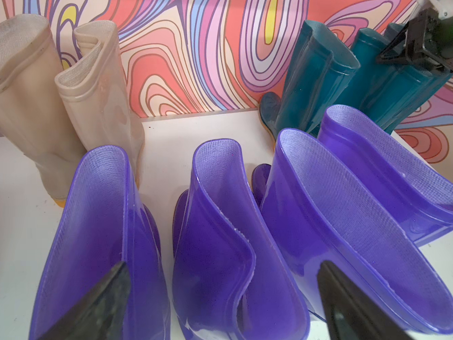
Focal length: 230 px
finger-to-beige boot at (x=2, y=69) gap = 12 inches.
